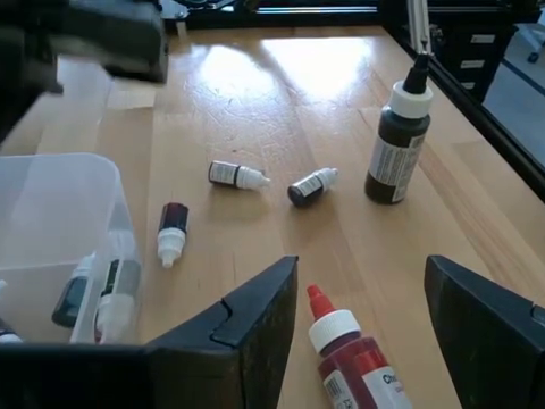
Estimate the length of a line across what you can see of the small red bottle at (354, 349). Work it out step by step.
Real size ≈ 3.1 cm
Opposite edges: (319, 366), (373, 340)
Size in pixels = √((373 − 319)² + (366 − 340)²) = 60 px
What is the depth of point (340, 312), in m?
0.20
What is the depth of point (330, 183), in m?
0.30
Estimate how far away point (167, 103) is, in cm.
37.6
